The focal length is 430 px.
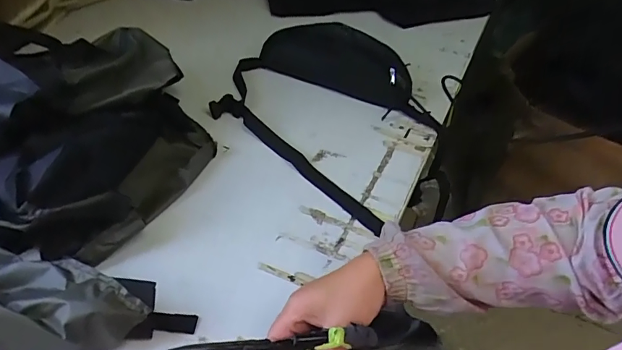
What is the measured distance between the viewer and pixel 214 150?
0.62 m

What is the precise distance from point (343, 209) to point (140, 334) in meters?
0.28

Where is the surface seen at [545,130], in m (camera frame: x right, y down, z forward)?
(0.584, -0.111, 1.077)

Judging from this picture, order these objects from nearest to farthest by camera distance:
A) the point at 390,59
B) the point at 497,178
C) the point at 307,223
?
the point at 307,223 < the point at 390,59 < the point at 497,178

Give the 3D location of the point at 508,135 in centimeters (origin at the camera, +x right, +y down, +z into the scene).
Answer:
(50.2, -10.0, 110.3)

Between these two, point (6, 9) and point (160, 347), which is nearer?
point (160, 347)

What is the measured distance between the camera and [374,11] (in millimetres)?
902

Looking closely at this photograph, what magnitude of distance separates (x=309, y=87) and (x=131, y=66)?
0.968 feet

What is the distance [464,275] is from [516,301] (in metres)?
0.06

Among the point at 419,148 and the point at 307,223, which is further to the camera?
the point at 419,148

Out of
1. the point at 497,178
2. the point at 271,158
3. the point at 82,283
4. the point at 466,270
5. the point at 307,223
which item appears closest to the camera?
the point at 466,270

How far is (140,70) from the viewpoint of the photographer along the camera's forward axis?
0.63m

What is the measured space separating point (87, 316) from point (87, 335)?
0.02 meters

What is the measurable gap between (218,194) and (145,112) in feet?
0.52

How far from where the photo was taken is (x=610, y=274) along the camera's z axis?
0.35 meters

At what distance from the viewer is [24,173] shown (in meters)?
0.49

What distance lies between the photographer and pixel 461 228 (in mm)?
396

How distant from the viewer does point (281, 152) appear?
64.4cm

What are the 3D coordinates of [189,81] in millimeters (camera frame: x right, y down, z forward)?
(-199, -153, 706)

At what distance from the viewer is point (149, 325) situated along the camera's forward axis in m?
0.45

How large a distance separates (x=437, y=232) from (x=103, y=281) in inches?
13.20

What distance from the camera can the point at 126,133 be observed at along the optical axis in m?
0.58

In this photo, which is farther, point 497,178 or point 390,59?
point 497,178
